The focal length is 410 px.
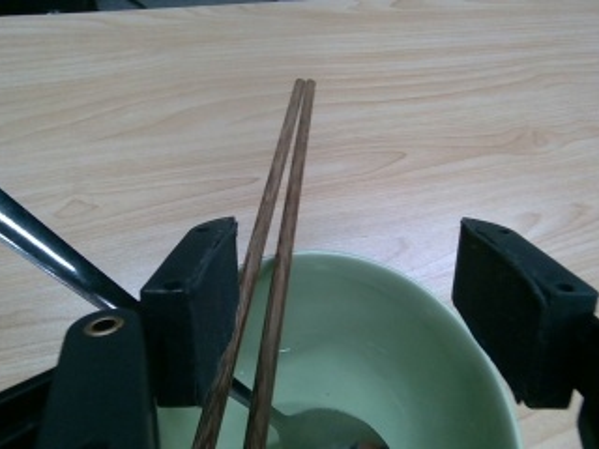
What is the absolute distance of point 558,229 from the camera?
0.25m

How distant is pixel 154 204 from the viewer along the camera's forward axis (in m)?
0.23

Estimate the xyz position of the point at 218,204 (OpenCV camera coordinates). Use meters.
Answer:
(-0.047, -0.011, 0.235)

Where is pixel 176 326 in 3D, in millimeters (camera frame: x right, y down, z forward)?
(-22, 18, 72)

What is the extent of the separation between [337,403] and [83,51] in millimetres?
286

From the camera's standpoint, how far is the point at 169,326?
0.07 metres

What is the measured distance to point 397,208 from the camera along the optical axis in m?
0.24

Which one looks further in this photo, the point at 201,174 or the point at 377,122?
the point at 377,122

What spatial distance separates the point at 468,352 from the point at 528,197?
16.4cm

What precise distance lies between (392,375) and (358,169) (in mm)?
133

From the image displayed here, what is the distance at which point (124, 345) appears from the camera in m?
0.06

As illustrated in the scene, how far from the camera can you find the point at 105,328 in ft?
0.23

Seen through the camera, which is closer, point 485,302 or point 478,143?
point 485,302

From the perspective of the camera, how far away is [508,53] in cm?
33.2

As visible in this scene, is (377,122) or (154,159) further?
(377,122)

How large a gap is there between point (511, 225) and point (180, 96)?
0.753 ft

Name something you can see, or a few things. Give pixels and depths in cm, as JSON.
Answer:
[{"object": "metal spoon", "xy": [14, 229], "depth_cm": 10.2}, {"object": "bowl", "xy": [397, 345], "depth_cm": 16.0}]

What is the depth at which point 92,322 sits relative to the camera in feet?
0.23
